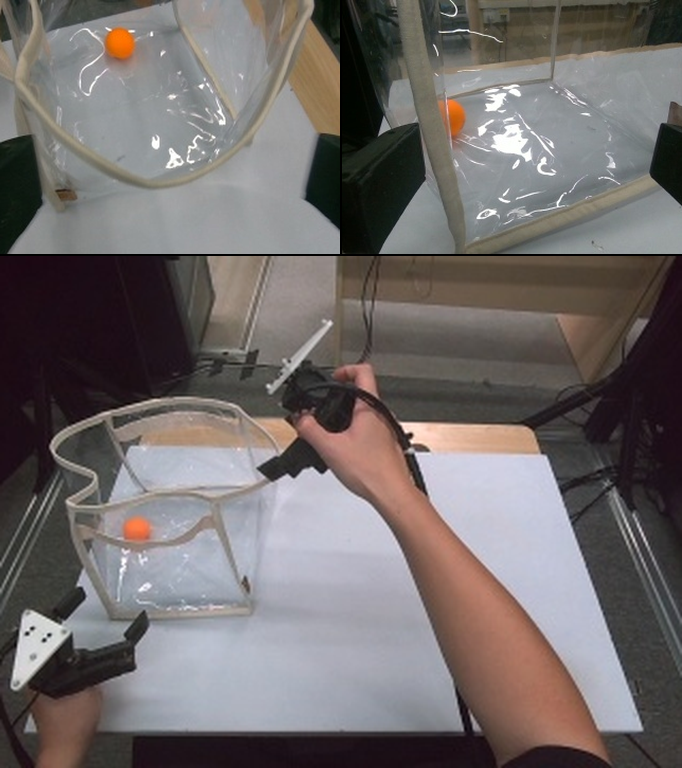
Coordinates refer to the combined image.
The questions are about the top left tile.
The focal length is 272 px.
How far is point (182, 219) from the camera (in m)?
0.311
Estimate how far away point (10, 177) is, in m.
0.072
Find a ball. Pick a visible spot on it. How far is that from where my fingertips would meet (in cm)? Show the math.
Where the fingertips would meet: pixel (175, 165), depth ≈ 11.2 cm
Ball: pixel (120, 44), depth ≈ 36.1 cm
Ahead = object depth - fingertip depth = 36.1 - 11.2 = 24.9 cm
Right of the fingertips ≈ -5.4 cm
Down from the fingertips ≈ -14.7 cm
Total distance = √(ahead² + right² + down²) = √(24.9² + (-5.4)² + (-14.7)²) = 29.4 cm
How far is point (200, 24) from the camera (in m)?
0.399
